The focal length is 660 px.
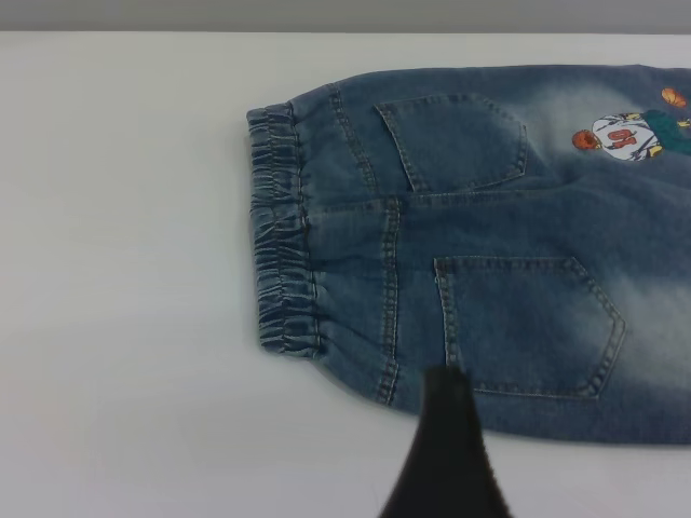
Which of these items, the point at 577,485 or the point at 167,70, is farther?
the point at 167,70

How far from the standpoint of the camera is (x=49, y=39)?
66.1 centimetres

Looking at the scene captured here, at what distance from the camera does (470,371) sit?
1.536 feet

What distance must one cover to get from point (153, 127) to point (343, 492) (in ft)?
1.205

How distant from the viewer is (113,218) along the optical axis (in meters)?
0.536

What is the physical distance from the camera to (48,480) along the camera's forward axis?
412 millimetres

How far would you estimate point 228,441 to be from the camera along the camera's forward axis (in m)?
0.437

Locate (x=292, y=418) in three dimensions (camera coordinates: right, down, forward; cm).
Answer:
(-4.1, 10.3, 45.1)

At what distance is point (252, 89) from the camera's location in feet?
2.126

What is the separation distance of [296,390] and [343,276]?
9.6 centimetres

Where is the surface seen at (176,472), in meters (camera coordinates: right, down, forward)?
(-0.112, 0.130, 0.422)

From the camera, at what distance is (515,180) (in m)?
0.568

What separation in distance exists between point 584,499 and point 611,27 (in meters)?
0.646

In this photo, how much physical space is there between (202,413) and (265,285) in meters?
0.106

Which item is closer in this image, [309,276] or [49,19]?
[309,276]

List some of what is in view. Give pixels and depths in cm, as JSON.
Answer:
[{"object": "waistband", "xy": [283, 236], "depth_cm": 52.2}]

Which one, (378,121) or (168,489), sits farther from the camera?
(378,121)

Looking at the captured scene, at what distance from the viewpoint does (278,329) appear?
480 mm
